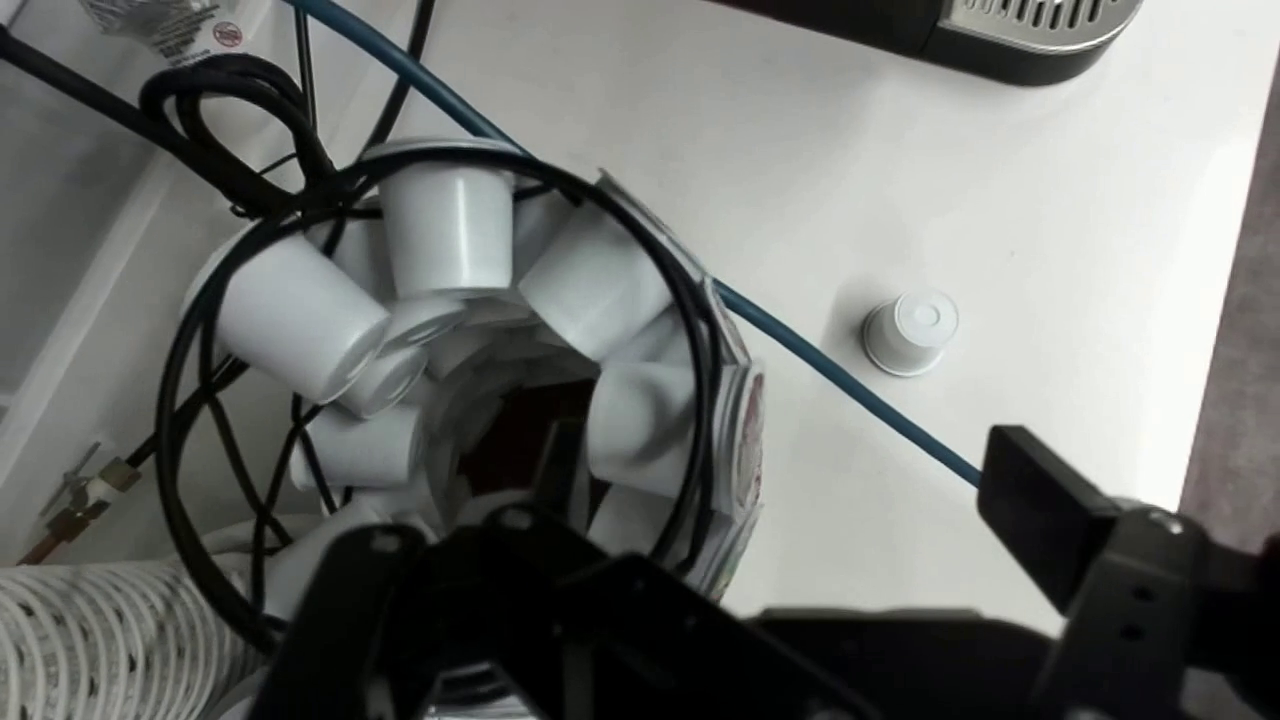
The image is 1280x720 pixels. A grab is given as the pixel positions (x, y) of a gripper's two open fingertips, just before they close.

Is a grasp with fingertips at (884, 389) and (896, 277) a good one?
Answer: Yes

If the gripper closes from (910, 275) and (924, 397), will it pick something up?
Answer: Yes

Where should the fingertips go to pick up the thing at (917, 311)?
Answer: [[863, 301], [947, 374]]

